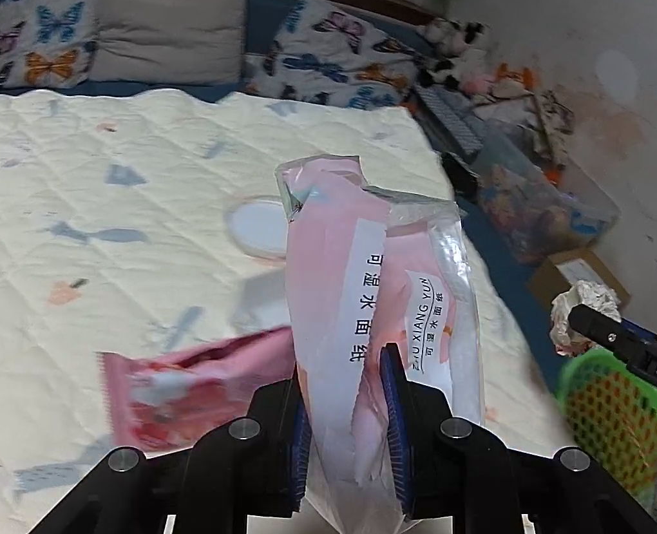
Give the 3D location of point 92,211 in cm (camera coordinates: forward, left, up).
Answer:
(32.2, 22.1, 5.0)

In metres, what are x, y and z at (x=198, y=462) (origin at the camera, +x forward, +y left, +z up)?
(0.067, 0.025, -0.038)

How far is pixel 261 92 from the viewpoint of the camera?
1366 millimetres

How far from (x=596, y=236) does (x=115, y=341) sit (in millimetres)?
1175

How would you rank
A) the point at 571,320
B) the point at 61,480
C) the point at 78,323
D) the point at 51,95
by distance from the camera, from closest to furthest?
the point at 61,480 < the point at 571,320 < the point at 78,323 < the point at 51,95

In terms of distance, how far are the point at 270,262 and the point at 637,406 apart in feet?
1.795

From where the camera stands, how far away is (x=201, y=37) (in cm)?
122.1

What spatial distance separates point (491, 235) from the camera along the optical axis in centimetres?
105.2

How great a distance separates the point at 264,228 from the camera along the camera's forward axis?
370mm

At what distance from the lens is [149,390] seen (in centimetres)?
18.0

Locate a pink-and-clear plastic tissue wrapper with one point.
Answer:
(378, 306)

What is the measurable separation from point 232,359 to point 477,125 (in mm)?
1290

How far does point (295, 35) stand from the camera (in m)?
1.333

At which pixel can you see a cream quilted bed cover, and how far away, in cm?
(22, 217), 29.1 cm

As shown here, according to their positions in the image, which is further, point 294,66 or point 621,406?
point 294,66

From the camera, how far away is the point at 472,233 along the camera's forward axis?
1.031 meters

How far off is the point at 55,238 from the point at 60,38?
53.73 inches

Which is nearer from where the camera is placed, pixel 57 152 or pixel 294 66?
pixel 57 152

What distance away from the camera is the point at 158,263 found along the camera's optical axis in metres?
0.306
